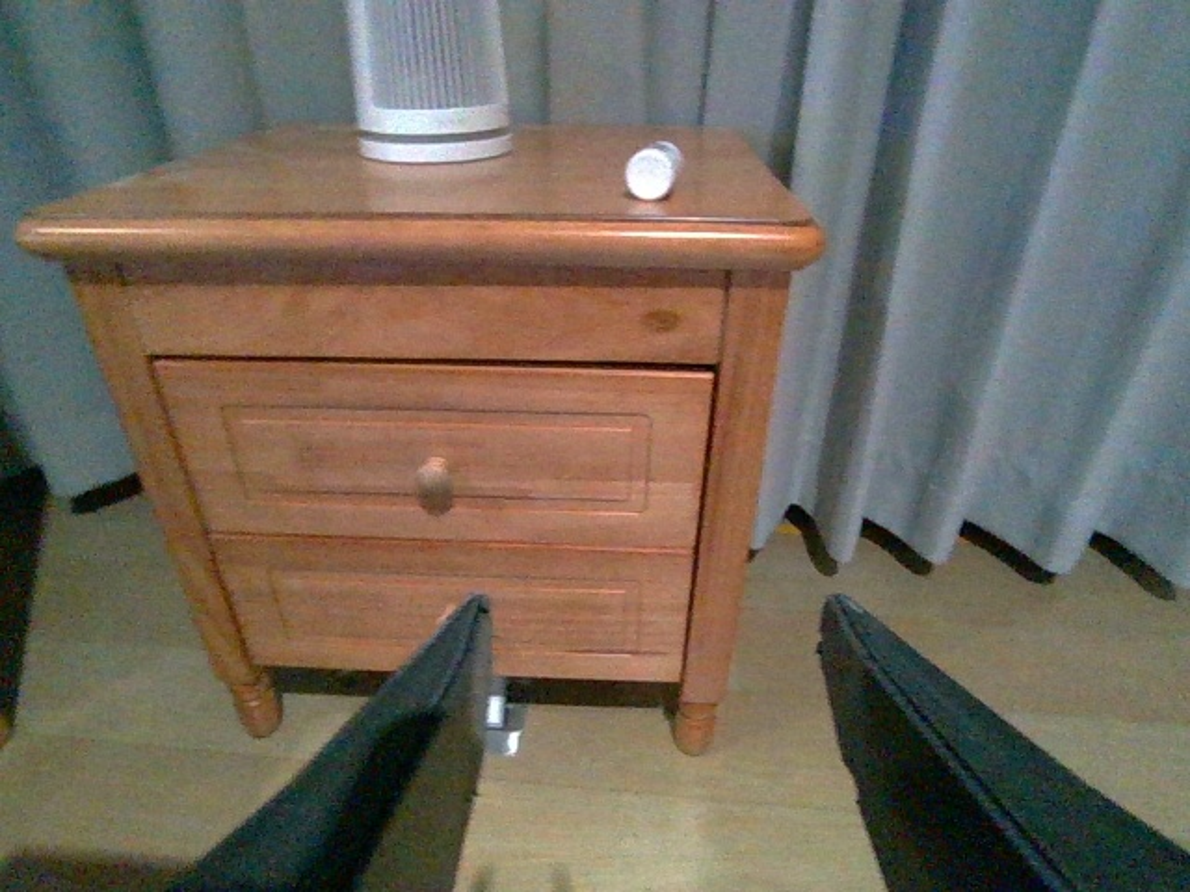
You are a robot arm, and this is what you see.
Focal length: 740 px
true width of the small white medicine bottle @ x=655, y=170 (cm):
3
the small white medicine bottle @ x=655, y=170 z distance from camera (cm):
46
